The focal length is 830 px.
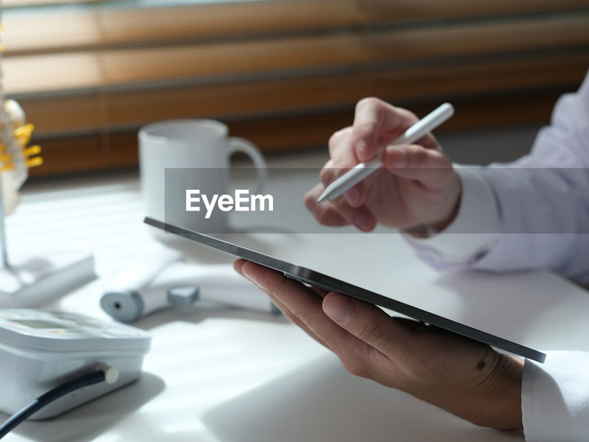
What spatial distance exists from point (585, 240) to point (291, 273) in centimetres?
54

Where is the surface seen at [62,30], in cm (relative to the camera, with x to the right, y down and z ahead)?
(-33, -27, 118)

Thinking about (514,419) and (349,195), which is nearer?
(514,419)

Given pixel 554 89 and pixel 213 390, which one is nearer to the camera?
pixel 213 390

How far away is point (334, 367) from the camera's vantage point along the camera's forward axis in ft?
2.23

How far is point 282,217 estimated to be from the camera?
1.00 metres

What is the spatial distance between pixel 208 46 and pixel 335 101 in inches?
8.8

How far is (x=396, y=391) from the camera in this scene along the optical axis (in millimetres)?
641

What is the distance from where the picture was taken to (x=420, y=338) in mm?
584

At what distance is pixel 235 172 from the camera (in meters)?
1.22

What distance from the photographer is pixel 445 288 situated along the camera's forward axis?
0.83 meters

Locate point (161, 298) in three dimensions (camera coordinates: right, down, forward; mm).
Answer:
(-123, 72, 771)

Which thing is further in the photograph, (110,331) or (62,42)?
(62,42)

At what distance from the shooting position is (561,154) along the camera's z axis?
3.33 ft

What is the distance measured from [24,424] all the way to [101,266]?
0.30m

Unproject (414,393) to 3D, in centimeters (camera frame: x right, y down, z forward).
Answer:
(9, 13, 61)

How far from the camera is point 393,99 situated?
1.40 metres

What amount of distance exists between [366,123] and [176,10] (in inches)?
21.2

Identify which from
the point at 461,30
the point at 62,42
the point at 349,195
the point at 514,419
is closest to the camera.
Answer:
the point at 514,419

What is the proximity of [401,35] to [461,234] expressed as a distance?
0.62 m

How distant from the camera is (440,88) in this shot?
140 centimetres

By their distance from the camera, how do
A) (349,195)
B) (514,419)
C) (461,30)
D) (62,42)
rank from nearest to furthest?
(514,419) < (349,195) < (62,42) < (461,30)

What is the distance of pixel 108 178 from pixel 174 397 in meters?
0.64
